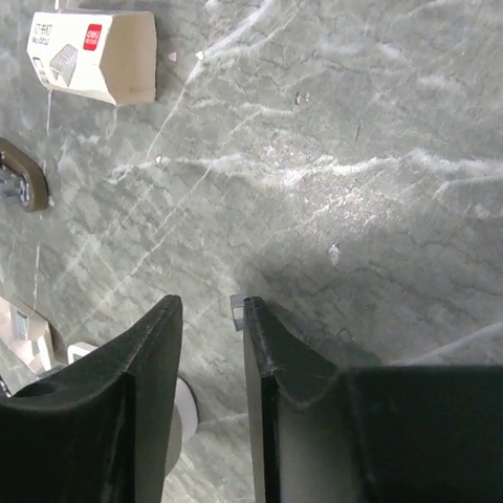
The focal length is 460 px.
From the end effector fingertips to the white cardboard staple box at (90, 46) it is 9cm.
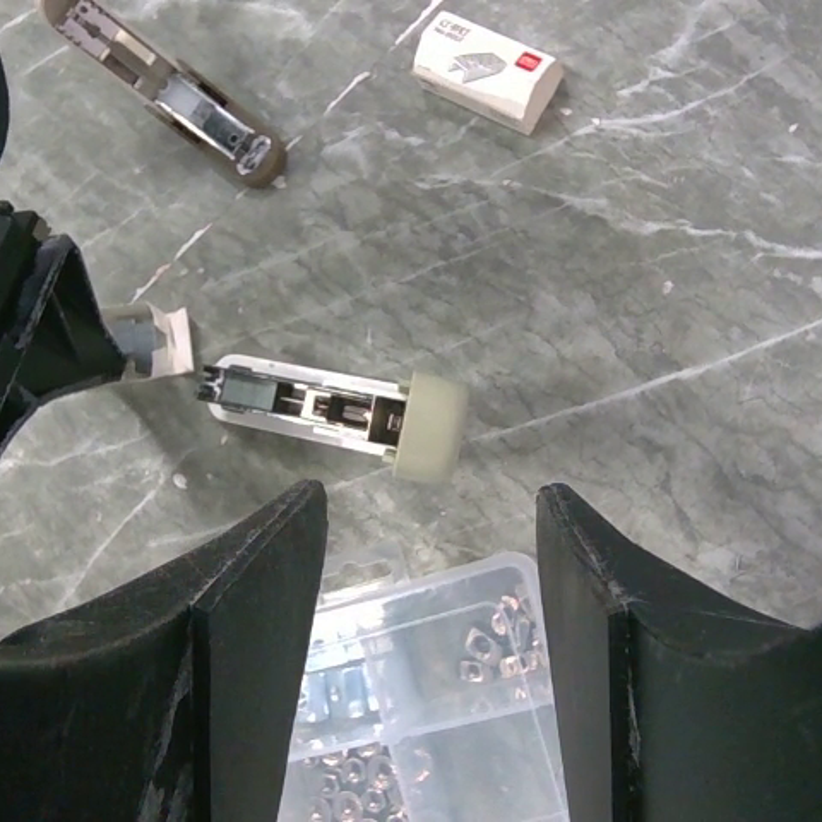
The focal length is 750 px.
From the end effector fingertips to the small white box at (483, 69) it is 21cm.
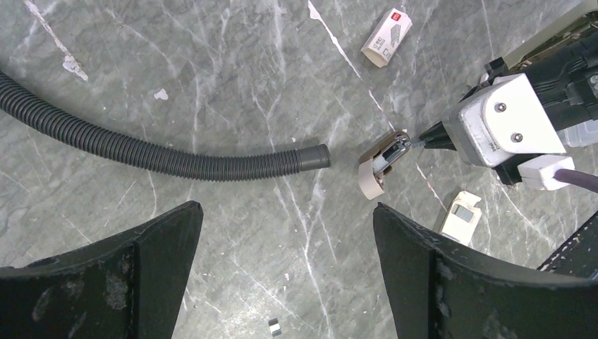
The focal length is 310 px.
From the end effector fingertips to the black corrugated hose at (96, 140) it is 21cm.
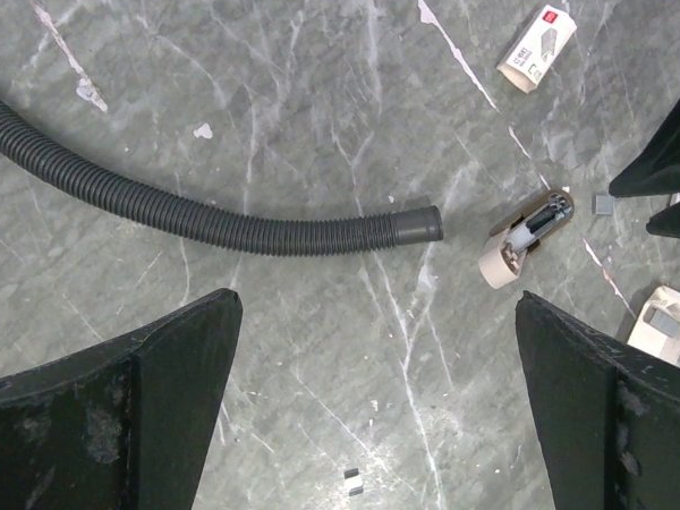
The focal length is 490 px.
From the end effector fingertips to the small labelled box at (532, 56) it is 26cm.
